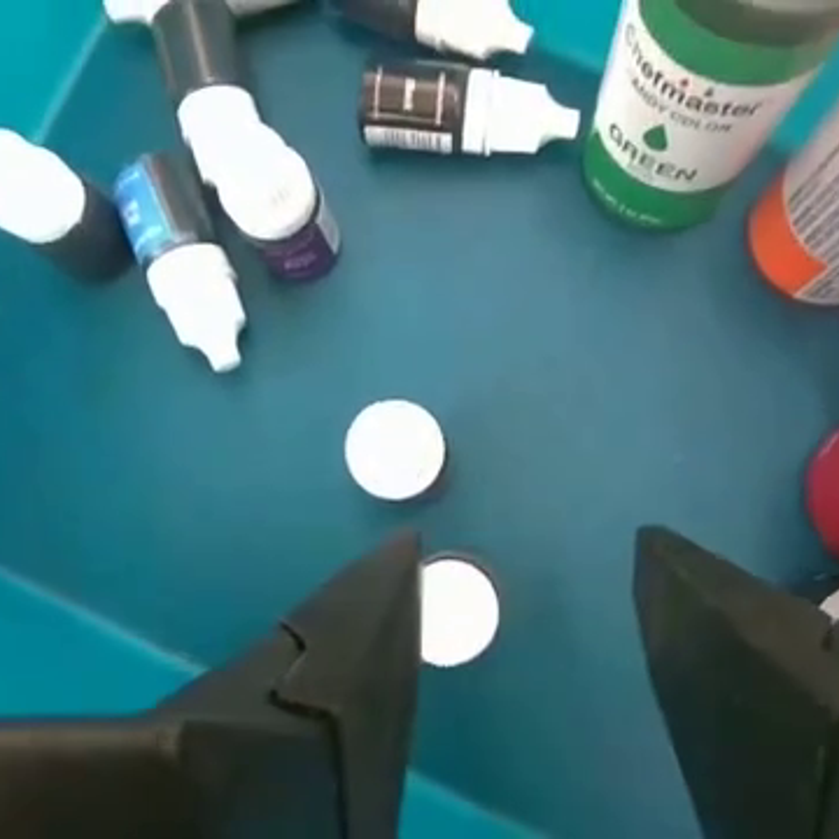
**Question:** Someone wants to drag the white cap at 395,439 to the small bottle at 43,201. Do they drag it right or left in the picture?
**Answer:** left

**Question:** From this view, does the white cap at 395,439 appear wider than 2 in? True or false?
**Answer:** false

